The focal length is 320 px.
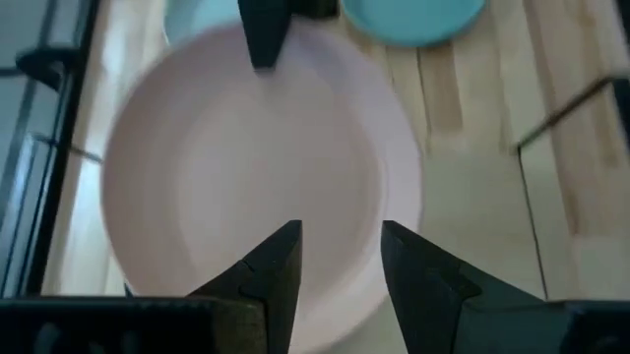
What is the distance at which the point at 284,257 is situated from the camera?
0.076m

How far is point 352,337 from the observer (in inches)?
12.80

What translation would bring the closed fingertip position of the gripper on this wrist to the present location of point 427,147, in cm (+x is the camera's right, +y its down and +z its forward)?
(11.6, -5.5, 25.4)

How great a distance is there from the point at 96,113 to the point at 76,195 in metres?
0.123

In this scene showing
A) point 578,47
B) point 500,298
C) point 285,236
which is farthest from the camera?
point 578,47

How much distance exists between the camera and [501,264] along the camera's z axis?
1.004 ft

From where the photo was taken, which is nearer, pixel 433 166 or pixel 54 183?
pixel 433 166

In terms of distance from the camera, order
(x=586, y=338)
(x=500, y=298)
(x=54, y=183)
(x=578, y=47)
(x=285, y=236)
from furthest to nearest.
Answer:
(x=54, y=183) → (x=578, y=47) → (x=285, y=236) → (x=500, y=298) → (x=586, y=338)

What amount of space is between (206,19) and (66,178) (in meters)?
0.306

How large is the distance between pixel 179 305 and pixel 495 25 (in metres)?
0.467

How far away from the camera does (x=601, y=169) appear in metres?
0.323

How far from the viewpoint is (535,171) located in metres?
0.333

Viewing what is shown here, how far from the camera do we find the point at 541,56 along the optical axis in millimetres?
364

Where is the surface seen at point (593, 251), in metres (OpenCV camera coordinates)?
(0.269, 0.070, 0.308)

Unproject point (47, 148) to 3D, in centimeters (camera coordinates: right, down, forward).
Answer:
(-38.6, -4.4, 45.1)

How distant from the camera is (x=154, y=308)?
0.034 metres

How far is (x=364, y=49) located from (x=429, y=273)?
0.389 m

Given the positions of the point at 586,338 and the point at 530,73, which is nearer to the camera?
the point at 586,338

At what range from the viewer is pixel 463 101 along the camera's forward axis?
0.369 metres

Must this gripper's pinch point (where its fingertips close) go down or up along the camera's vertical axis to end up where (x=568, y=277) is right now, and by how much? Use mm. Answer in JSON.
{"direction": "down", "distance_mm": 76}

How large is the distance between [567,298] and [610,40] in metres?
0.287

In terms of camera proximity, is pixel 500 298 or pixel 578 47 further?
pixel 578 47

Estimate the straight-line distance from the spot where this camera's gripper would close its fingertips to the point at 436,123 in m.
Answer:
0.302

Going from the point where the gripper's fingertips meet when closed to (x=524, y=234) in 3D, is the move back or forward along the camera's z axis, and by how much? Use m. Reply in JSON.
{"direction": "forward", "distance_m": 0.203}

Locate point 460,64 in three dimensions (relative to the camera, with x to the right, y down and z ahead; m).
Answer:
(0.172, -0.139, 0.381)

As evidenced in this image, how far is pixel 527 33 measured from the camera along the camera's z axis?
14.74 inches
